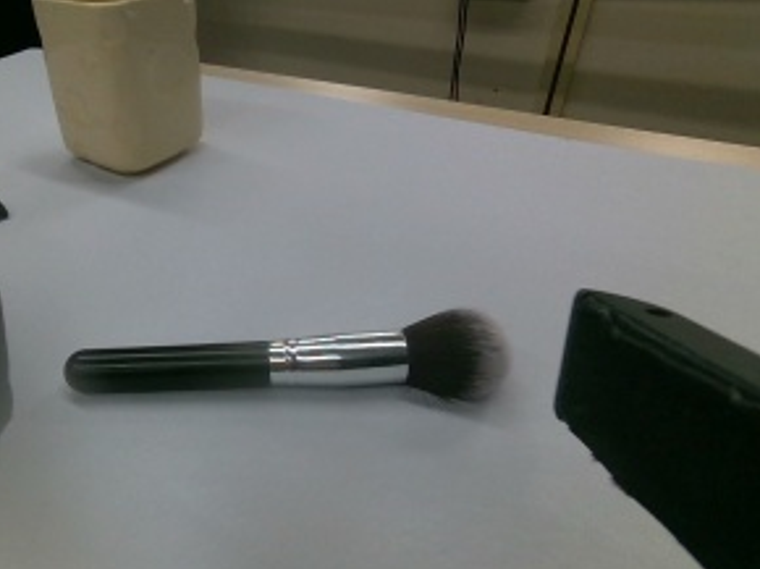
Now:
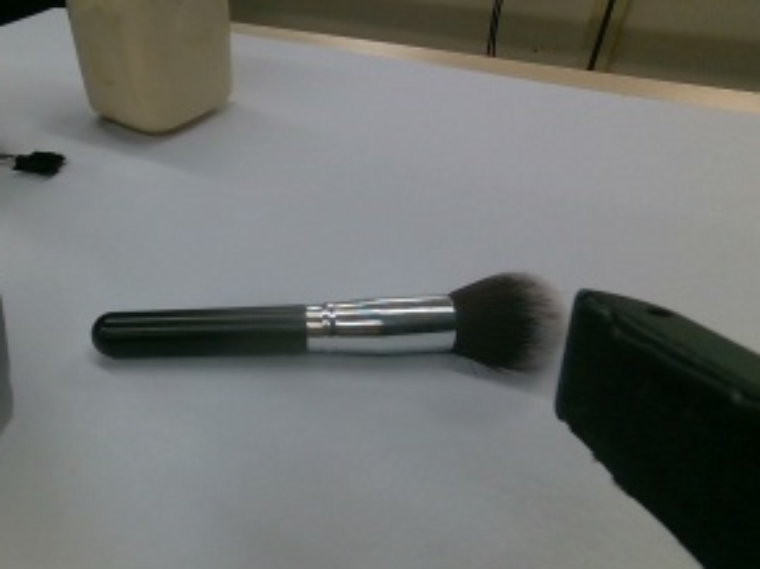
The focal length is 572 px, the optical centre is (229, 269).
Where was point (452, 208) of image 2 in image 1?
[408, 246]
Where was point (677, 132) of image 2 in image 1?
[614, 175]
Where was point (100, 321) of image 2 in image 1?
[73, 358]
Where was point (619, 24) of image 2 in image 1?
[572, 67]
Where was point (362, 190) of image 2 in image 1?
[325, 229]
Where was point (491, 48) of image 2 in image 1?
[454, 90]
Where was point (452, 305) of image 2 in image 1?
[404, 340]
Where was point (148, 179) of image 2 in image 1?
[120, 218]
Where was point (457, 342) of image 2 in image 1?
[409, 375]
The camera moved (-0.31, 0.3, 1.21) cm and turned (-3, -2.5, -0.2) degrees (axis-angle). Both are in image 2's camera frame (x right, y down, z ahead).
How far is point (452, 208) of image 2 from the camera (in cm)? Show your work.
Match in image 1: (408, 246)
Lens distortion: small
Corrected for the turn = (408, 246) rotated by (3, 2.5, 0.2) degrees = (437, 216)
Parallax in x = 437 − 452 = -15 px
Pixels from centre = 437 − 229 = 208 px
Depth = (focal length × move right − pixels from centre × move ahead) ÷ parallax = (572 × (-0.31) − 208 × 1.21) ÷ (-15) = (-177.32 − 251.68) ÷ (-15) = -429 ÷ (-15) = 28.6 cm
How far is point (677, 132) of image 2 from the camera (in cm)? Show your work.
Match in image 1: (614, 175)
Lens distortion: small
Corrected for the turn = (614, 175) rotated by (3, 2.5, 0.2) degrees = (656, 142)
Parallax in x = 656 − 677 = -21 px
Pixels from centre = 656 − 229 = 427 px
Depth = (focal length × move right − pixels from centre × move ahead) ÷ parallax = (572 × (-0.31) − 427 × 1.21) ÷ (-21) = (-177.32 − 516.67) ÷ (-21) = -693.99 ÷ (-21) = 33.0 cm
